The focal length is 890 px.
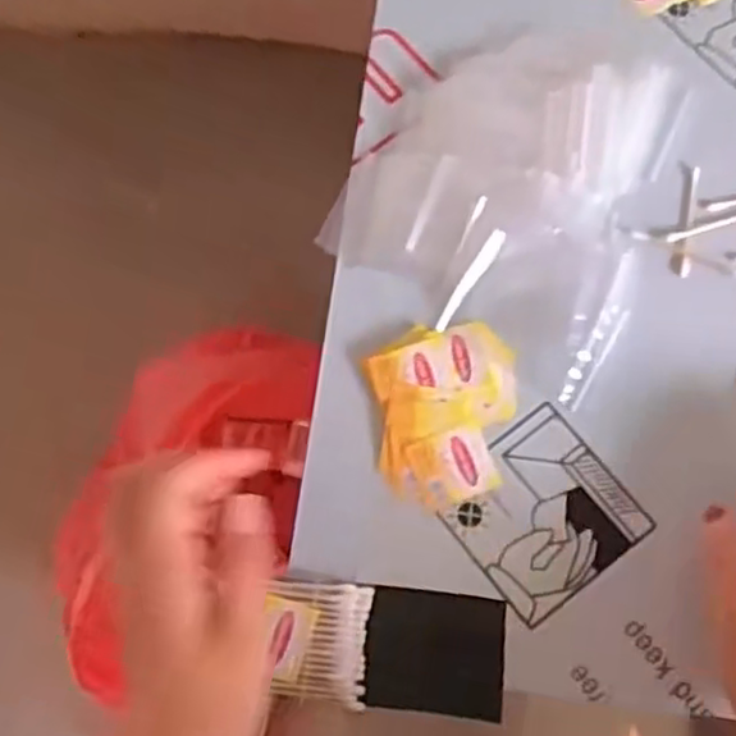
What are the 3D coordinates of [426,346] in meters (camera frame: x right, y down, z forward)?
(0.034, -0.012, 0.508)

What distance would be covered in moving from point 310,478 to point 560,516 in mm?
140

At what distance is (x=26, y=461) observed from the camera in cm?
108.5

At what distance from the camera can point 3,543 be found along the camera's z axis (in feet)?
3.577

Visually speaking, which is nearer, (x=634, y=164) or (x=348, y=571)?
(x=348, y=571)

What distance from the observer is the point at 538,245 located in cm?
51.3

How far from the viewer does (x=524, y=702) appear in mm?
820

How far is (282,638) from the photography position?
457mm

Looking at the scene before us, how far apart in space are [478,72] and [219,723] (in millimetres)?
416

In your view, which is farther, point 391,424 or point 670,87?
point 670,87

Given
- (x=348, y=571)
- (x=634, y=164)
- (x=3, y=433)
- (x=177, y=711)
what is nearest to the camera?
(x=177, y=711)

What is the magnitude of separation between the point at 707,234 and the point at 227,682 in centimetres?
36.7

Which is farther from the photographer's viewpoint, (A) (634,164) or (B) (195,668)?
(A) (634,164)

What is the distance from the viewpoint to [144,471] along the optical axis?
38.4 centimetres

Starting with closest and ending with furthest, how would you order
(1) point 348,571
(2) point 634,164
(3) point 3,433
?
(1) point 348,571 < (2) point 634,164 < (3) point 3,433

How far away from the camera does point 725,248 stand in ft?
1.685

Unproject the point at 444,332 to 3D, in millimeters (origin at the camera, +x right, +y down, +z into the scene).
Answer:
(45, -21, 511)

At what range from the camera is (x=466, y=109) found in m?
0.554

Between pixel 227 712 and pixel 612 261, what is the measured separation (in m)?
0.321

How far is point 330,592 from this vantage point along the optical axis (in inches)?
18.54

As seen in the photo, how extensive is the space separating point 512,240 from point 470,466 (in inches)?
5.32

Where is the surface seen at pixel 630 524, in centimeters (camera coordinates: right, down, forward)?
(14.3, 8.5, 47.0)

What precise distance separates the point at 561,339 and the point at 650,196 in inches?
4.35
